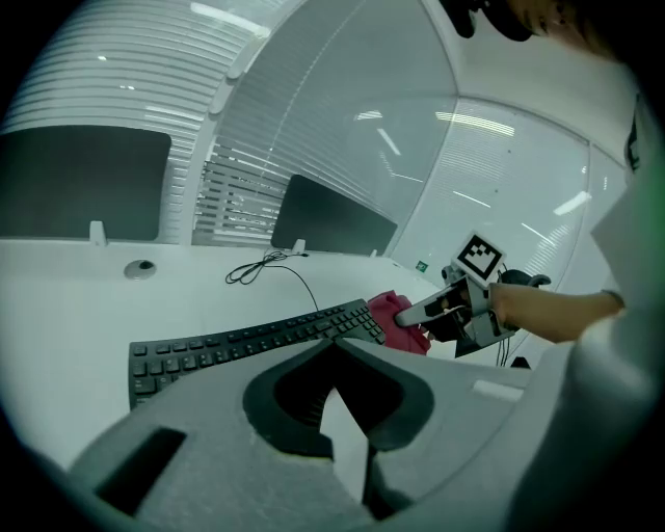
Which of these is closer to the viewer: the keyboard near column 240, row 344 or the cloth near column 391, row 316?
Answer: keyboard
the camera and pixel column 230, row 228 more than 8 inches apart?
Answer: yes
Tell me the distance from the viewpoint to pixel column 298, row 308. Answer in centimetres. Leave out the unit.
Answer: 31.1
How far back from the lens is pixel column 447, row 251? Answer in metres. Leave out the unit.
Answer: 0.954
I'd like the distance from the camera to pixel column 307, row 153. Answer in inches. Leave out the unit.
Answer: 16.9
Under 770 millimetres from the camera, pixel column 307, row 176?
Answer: yes
